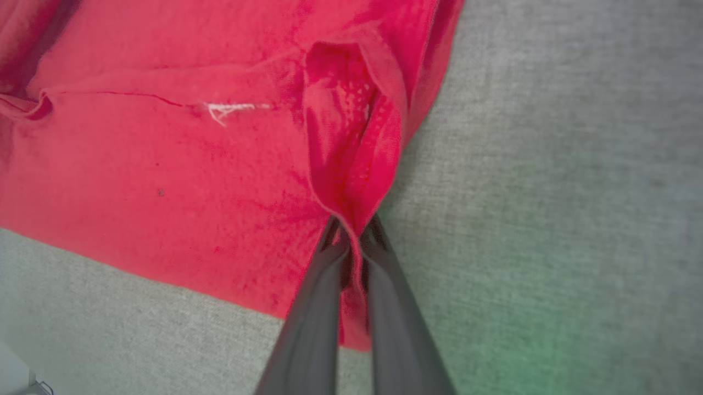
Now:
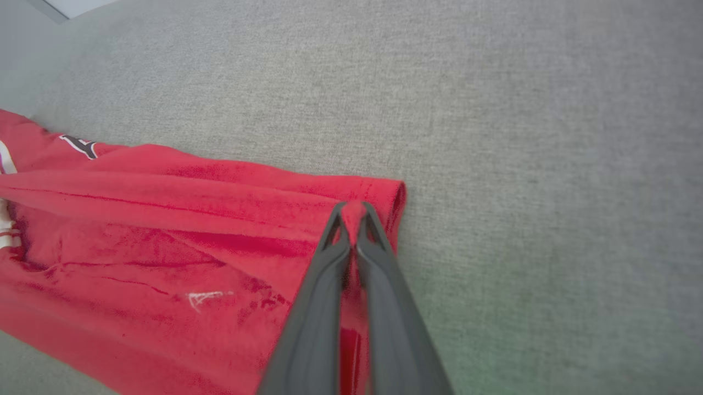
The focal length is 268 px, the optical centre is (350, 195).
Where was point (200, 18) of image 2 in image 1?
out of view
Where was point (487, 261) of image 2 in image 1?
[565, 306]
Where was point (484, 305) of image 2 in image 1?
[551, 361]
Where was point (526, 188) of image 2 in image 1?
[644, 196]
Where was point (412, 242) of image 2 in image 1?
[453, 274]
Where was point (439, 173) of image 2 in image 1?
[498, 166]
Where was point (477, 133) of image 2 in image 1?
[569, 91]
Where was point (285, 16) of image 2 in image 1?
out of view
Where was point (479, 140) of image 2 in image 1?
[571, 106]
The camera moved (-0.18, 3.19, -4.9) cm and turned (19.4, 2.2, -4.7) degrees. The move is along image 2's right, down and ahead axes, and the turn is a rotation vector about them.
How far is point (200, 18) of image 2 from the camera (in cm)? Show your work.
Same point in image 1: out of view, so can't triangulate
Depth by eye ≈ 24.7 cm
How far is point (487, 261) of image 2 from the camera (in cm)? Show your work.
Same point in image 1: (565, 306)
Lens distortion: small
With the camera's turn undone = (565, 306) rotated by (-19.4, -2.2, 4.7) degrees = (583, 452)
Parallax in y = 452 − 261 = 191 px
Pixels from centre = 452 − 195 = 257 px
Depth = (focal length × move down − pixels from centre × move ahead) / parallax = (268 × 3.19 − 257 × (-4.9)) / 191 = (854.92 − (-1259.3)) / 191 = 2114.22 / 191 = 11.1 cm
